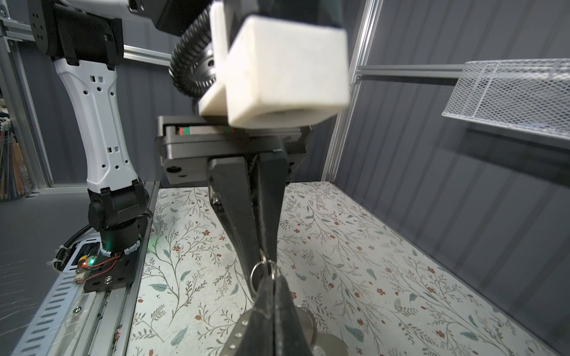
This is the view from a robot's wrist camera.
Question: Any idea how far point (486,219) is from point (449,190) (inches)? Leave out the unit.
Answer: 3.8

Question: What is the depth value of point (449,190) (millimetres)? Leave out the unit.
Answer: 556

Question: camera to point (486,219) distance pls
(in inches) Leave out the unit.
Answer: 19.2

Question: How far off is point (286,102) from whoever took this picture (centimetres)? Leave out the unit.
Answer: 5.3

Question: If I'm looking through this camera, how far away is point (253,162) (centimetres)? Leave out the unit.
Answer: 12.9

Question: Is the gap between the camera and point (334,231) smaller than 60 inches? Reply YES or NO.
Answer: YES

